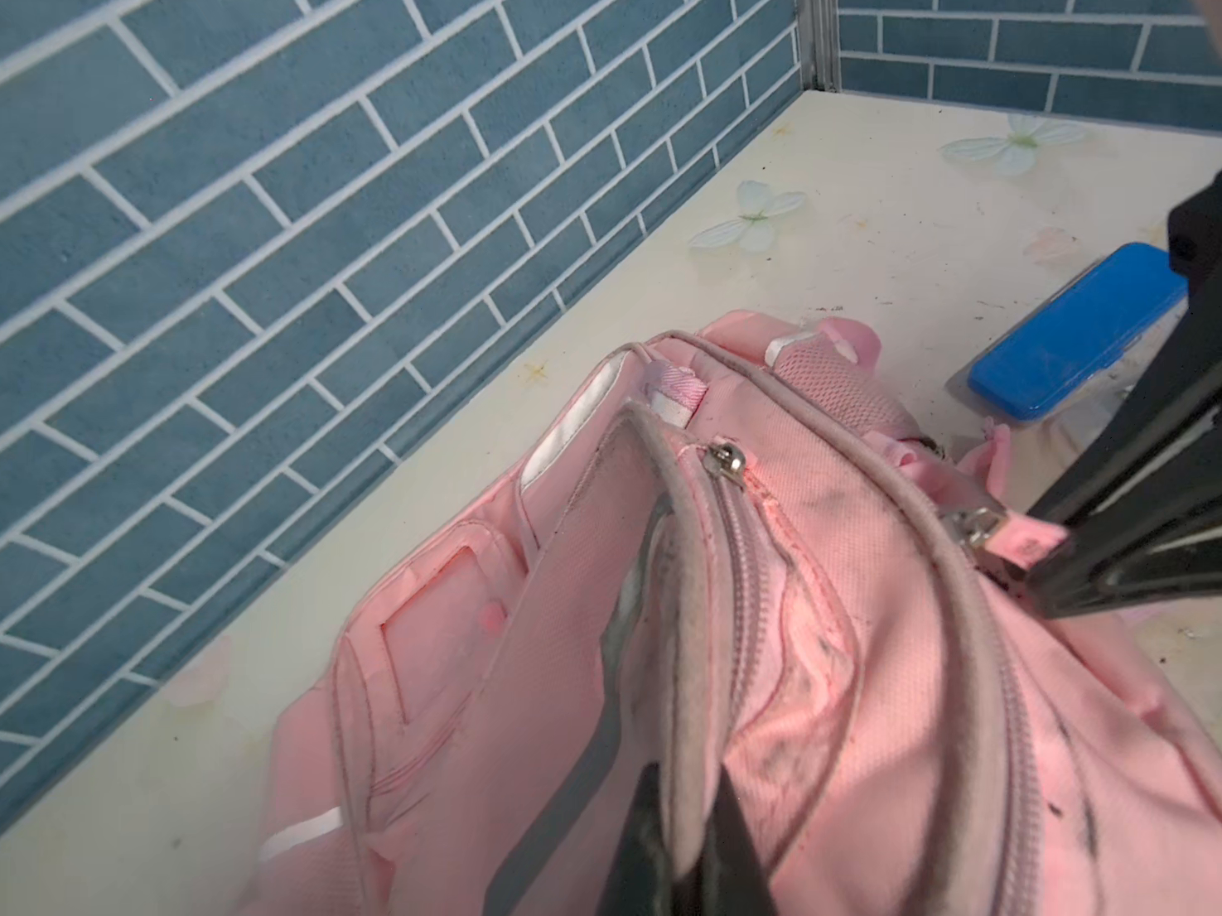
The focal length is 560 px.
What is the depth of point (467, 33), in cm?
41.5
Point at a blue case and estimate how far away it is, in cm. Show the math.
Location: (1073, 338)
Edge pixels: (1051, 298), (1104, 367)
Size in the image = sqrt((1104 - 1051)**2 + (367 - 298)**2) = 87 px
Physical size ~ 5.5 cm
Distance from the camera = focal length * physical size / size in the image = 560 * 5.5 / 87 = 35.4 cm
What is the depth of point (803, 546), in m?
0.13
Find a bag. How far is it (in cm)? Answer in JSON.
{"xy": [697, 686], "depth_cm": 8.4}
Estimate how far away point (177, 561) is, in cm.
43.0
